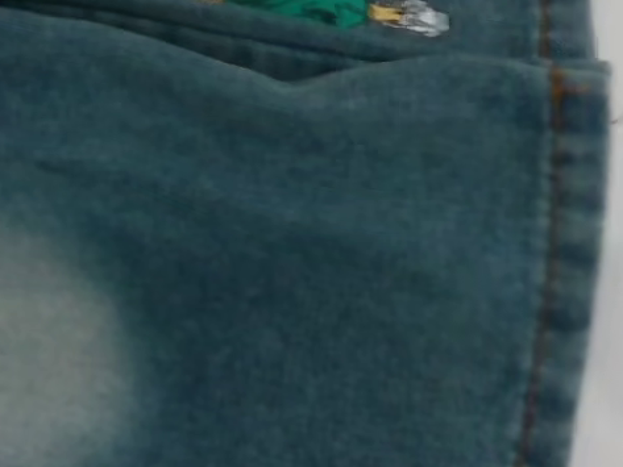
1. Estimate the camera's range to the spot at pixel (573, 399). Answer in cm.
around 21.8 cm
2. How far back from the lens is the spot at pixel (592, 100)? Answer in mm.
around 216 mm
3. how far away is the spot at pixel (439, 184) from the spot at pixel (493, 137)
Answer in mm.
around 20 mm
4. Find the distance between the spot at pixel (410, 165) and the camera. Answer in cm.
around 23.1 cm
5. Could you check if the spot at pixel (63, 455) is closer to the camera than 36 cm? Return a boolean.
true
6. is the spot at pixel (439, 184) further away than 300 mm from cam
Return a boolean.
false
